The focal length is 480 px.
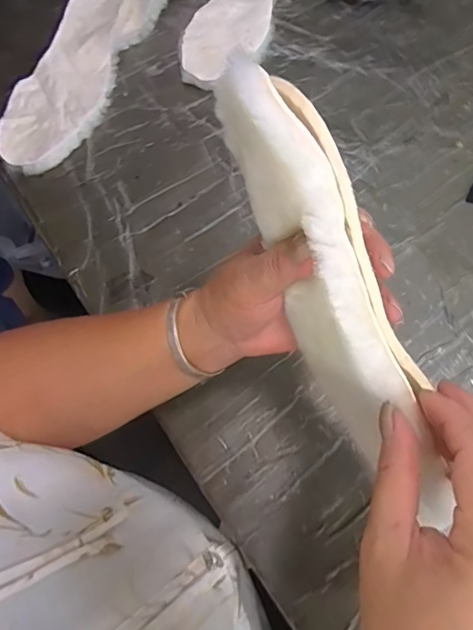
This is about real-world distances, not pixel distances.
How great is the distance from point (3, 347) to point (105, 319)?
0.070 m

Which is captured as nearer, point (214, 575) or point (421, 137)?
point (214, 575)

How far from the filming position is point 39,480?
0.299 metres

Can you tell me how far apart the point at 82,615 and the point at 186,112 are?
47.3 cm

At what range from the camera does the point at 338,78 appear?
542 mm

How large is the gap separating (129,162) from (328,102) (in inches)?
9.44

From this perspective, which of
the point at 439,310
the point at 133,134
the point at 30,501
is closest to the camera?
the point at 30,501

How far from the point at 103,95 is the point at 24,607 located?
0.496 metres

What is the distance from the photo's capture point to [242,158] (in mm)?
225

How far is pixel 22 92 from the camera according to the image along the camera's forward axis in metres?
0.564

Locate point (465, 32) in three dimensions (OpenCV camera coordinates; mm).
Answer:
(295, -366, 535)

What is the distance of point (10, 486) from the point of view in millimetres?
285

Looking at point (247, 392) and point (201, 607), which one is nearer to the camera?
point (201, 607)

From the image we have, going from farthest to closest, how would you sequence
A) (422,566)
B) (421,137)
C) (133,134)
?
(133,134) → (421,137) → (422,566)

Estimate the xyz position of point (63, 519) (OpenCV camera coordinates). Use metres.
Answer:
(-0.086, 0.102, 0.295)

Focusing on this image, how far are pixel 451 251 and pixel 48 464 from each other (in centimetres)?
37.8

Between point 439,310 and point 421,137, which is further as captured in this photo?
point 421,137

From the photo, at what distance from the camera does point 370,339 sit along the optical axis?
0.231 m

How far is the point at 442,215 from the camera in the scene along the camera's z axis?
46.7 cm

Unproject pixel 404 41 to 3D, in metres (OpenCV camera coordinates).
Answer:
(0.212, -0.349, 0.540)

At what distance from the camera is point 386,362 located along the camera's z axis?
23.3 centimetres

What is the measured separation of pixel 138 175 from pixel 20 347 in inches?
9.35

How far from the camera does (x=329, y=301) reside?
0.229m
